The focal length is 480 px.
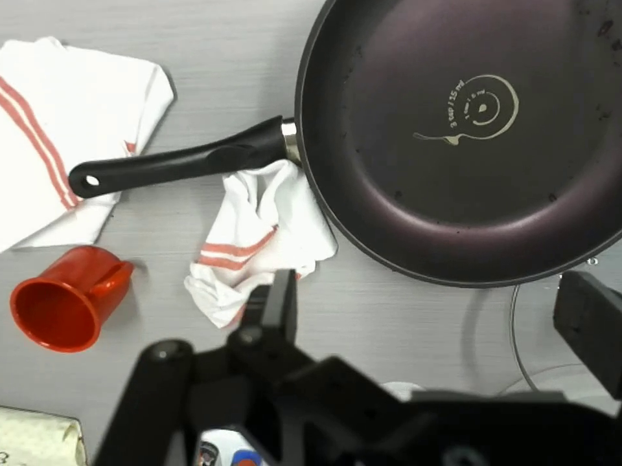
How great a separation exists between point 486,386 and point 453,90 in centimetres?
35.1

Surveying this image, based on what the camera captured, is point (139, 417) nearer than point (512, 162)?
Yes

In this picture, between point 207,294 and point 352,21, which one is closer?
point 352,21

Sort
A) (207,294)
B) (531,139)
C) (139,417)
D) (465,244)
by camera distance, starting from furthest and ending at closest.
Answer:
1. (207,294)
2. (465,244)
3. (531,139)
4. (139,417)

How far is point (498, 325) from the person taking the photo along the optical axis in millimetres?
518

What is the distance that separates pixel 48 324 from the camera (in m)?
0.52

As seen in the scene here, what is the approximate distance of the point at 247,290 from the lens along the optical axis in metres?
0.50

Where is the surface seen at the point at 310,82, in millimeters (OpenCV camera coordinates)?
(0, -126, 397)

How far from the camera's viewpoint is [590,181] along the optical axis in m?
0.43

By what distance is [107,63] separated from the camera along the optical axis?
17.74 inches

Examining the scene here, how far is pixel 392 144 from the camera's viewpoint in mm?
448

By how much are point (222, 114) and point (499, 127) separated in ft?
0.85

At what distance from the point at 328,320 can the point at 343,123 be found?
0.23 m

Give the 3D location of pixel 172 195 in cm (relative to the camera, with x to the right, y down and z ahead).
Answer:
(-14.5, -4.0, 51.0)

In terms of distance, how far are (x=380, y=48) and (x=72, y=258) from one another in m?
0.39

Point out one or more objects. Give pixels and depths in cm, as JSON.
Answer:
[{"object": "red mug", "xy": [76, 285], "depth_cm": 48.5}, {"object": "crumpled white towel", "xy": [254, 233], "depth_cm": 43.6}, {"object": "folded white towel", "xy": [30, 142], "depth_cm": 49.0}]

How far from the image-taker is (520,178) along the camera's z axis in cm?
44.3

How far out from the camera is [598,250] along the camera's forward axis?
405 mm
